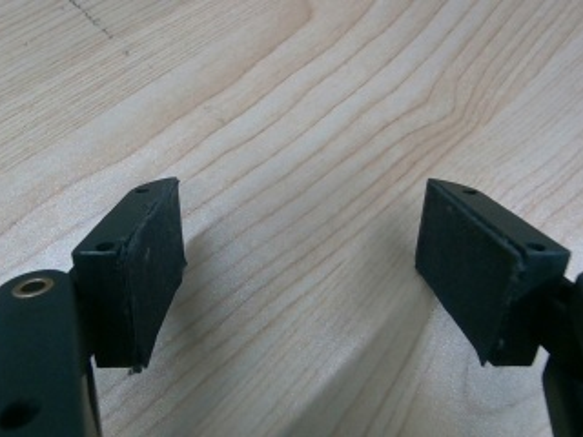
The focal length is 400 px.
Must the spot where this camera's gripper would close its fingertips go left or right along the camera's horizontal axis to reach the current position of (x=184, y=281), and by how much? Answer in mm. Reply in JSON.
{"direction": "left", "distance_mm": 33}

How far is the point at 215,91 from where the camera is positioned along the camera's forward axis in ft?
0.42

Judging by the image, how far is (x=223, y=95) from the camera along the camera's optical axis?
5.06 inches

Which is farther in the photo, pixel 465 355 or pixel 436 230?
pixel 465 355

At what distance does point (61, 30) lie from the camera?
0.455 ft

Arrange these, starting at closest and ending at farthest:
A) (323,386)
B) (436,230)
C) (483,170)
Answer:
(436,230) → (323,386) → (483,170)

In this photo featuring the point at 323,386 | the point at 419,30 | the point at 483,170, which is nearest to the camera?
the point at 323,386

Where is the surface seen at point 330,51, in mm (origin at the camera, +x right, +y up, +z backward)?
(14, 59, -140)

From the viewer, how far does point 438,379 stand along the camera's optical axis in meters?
0.09

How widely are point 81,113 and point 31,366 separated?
0.10 metres

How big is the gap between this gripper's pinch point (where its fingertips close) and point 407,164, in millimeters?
38

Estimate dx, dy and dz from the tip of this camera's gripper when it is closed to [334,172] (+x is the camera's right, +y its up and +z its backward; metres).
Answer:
(0.007, 0.020, -0.005)

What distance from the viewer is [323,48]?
140 millimetres

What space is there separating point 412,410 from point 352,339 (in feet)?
0.07

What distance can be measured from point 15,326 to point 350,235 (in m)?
0.08

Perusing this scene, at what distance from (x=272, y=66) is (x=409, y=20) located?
0.06 m

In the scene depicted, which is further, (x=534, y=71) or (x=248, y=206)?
(x=534, y=71)

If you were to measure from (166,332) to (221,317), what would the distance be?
0.01 metres

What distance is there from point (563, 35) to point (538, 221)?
0.271 ft

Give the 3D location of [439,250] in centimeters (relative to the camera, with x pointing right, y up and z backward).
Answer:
(2.6, -0.6, -7.0)

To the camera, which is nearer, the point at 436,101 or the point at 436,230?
the point at 436,230

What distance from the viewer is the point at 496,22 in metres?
0.15

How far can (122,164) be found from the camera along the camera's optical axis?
11.5cm

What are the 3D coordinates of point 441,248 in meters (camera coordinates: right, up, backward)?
(0.026, -0.005, -0.069)

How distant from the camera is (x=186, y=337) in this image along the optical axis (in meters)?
0.10

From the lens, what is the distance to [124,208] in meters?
0.07

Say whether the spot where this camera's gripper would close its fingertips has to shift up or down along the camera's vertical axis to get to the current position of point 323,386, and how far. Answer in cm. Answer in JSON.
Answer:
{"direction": "down", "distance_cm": 3.3}
